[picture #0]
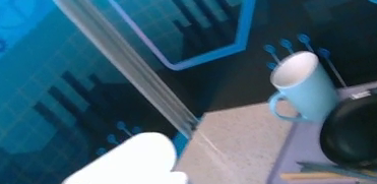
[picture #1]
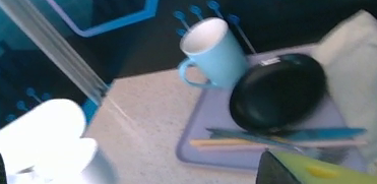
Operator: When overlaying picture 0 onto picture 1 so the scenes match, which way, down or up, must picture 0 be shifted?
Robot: Up
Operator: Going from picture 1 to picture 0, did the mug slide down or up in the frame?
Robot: Down
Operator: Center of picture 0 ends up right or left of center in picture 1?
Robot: Left
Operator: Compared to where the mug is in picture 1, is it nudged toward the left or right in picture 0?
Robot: Right
